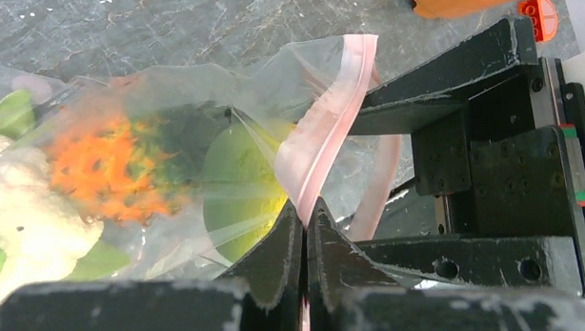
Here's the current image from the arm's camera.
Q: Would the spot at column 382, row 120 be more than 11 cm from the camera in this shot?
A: Yes
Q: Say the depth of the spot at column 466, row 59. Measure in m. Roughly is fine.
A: Around 0.16 m
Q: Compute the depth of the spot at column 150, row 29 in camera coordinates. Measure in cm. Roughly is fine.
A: Around 38 cm
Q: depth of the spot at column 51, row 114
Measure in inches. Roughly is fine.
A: Around 13 in
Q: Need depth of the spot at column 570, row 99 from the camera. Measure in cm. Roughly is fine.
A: Around 15 cm
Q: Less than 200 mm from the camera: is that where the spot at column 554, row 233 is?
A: Yes
